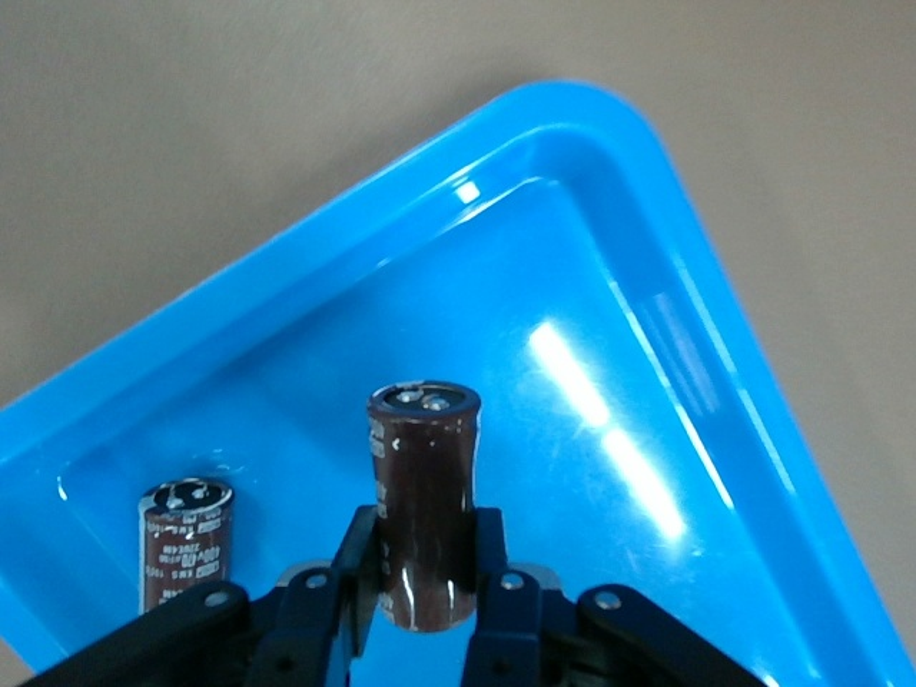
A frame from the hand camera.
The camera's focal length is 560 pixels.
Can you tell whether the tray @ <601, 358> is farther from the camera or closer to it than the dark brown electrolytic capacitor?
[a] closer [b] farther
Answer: b
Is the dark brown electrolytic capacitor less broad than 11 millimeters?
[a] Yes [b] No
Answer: b
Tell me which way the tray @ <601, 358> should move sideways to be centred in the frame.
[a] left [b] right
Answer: a
